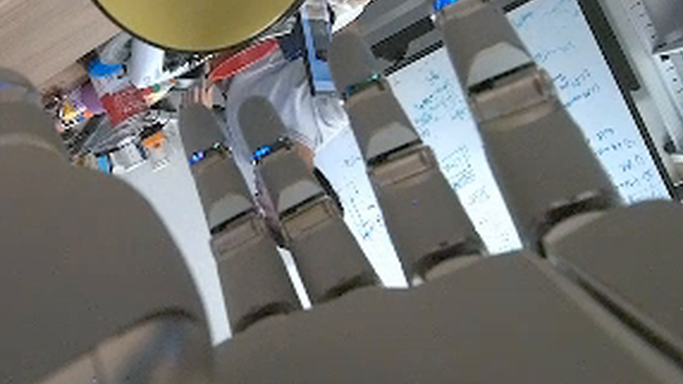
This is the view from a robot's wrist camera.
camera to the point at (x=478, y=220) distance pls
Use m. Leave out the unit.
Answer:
2.055
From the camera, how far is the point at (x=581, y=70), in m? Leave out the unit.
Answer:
1.999
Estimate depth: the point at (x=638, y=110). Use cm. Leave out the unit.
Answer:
206.5
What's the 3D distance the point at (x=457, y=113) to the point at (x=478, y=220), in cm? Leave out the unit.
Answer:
35.9
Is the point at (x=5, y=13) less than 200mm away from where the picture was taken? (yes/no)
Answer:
No.
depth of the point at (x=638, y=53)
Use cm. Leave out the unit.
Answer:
202.6
